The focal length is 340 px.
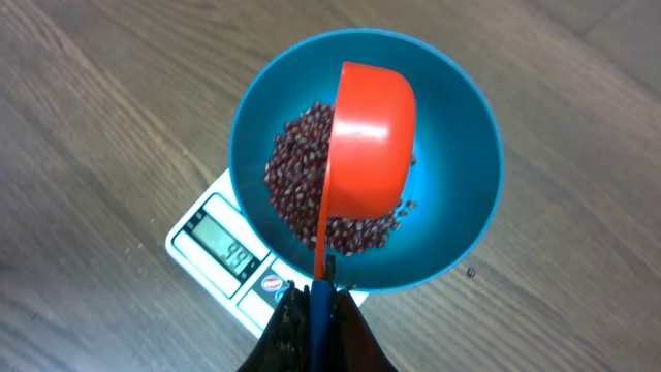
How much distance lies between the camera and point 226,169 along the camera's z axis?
299mm

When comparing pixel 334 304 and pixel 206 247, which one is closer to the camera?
pixel 334 304

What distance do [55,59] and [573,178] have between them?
19.92 inches

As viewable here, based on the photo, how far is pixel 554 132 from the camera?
32.8 cm

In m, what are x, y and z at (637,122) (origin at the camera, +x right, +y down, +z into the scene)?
(0.313, -0.063, 0.336)

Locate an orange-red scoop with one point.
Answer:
(367, 145)

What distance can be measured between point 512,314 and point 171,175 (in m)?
0.32

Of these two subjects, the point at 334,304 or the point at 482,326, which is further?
the point at 482,326

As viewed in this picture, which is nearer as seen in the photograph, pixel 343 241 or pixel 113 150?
pixel 343 241

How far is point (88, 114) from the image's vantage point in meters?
0.30

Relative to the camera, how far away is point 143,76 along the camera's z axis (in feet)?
1.04

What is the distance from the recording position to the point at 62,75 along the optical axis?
31.2cm

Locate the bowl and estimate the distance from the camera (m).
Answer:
[460,155], 0.239 m

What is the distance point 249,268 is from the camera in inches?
10.37

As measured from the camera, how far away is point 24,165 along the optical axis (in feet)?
0.95

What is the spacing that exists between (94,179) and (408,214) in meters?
0.27

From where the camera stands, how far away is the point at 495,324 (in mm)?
282

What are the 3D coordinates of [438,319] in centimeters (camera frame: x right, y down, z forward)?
(9.3, 11.3, 28.0)

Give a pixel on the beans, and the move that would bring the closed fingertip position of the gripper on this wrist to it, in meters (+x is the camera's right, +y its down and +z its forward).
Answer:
(297,181), offset (-0.022, -0.037, 0.151)

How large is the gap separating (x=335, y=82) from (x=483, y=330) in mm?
238
